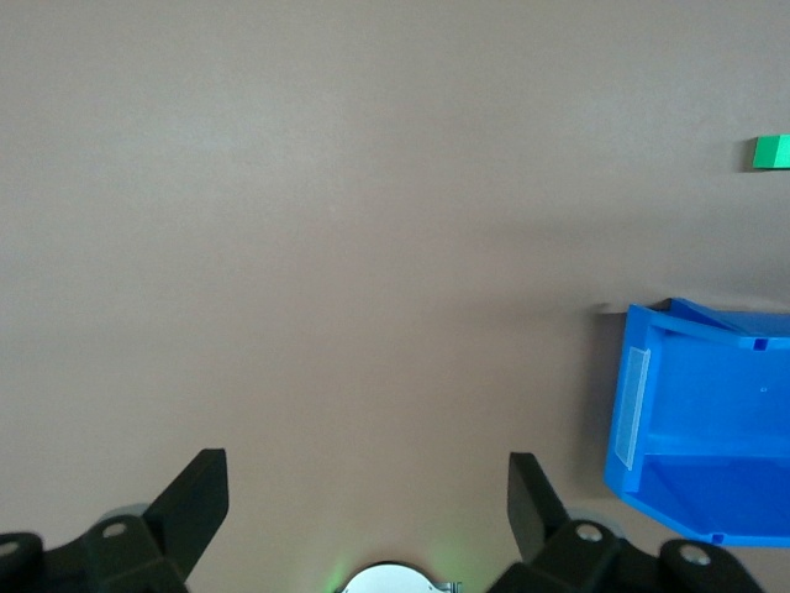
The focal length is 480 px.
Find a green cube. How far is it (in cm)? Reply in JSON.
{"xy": [772, 153], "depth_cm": 53.5}
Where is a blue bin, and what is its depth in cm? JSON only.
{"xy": [698, 457], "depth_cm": 65.1}
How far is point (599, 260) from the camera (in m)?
0.589
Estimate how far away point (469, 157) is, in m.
0.562
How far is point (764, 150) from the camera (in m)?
0.542
